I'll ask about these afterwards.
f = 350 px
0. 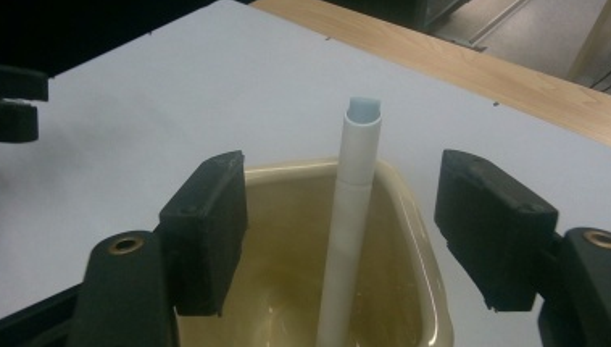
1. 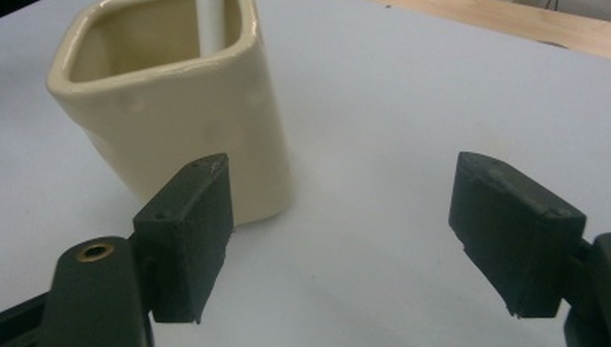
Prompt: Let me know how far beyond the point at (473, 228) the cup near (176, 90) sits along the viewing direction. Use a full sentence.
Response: The difference in camera distance, the cup near (176, 90) minus the point at (473, 228), is 0.038 metres.

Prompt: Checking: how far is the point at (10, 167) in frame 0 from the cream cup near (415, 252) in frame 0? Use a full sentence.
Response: The real-world distance between the point at (10, 167) in frame 0 and the cream cup near (415, 252) in frame 0 is approximately 0.361 metres.

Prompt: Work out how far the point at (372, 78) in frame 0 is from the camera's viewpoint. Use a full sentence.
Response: The camera sees the point at (372, 78) in frame 0 at a depth of 0.346 metres.

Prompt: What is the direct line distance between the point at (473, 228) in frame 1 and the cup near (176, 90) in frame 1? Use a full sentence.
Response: The straight-line distance between the point at (473, 228) in frame 1 and the cup near (176, 90) in frame 1 is 0.109 metres.

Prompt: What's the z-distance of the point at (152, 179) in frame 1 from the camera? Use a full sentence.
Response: The camera is separated from the point at (152, 179) in frame 1 by 0.161 metres.

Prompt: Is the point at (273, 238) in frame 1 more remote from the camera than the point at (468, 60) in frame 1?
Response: no

